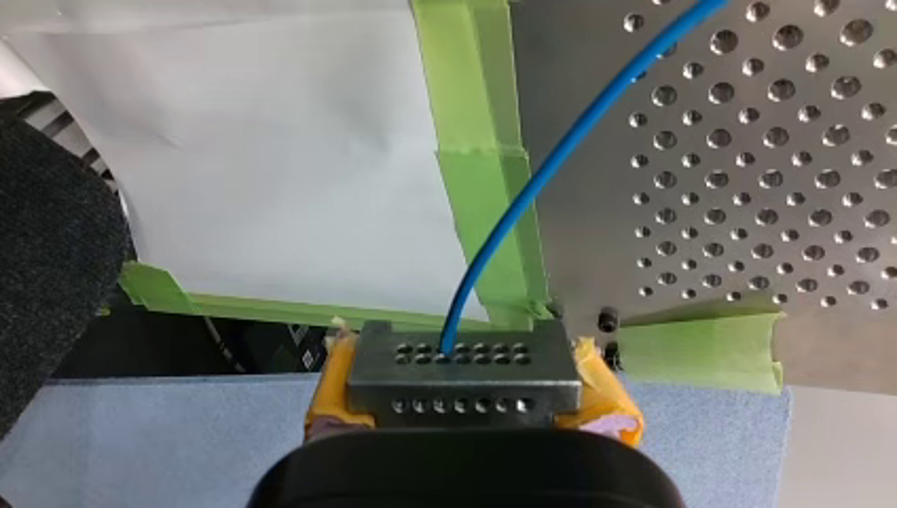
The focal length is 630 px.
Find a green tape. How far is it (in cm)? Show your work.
Position in the image: (711, 354)
Edges: (621, 359), (771, 353)
Apparent size = √((771 − 621)² + (359 − 353)²) = 150 px
Actual size ≈ 7.5 cm
Distance = focal length × actual size ÷ apparent size = 630 × 7.5 ÷ 150 = 31.5 cm
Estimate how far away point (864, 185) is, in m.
0.246
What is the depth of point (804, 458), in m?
0.437
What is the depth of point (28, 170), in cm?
39.9
